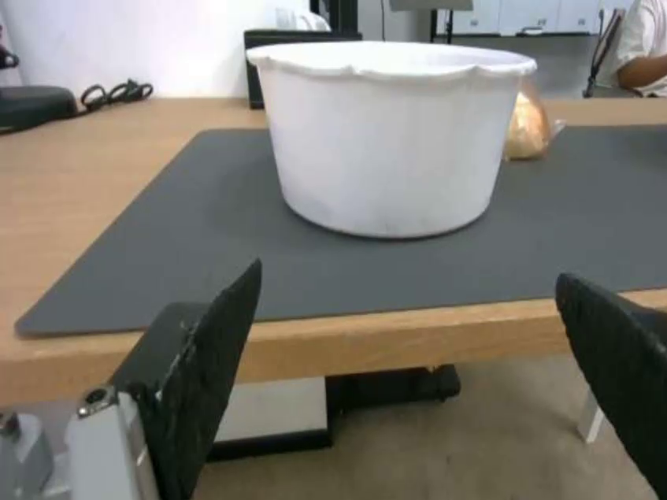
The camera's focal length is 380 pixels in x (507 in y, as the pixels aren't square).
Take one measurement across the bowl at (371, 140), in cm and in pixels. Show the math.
True size ≈ 19.0 cm
Edge pixels: (272, 144), (508, 135)
Apparent size = √((508 − 272)² + (144 − 135)²) = 236 px
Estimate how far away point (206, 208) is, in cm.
34.6
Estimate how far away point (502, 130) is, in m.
0.300
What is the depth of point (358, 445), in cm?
116.9
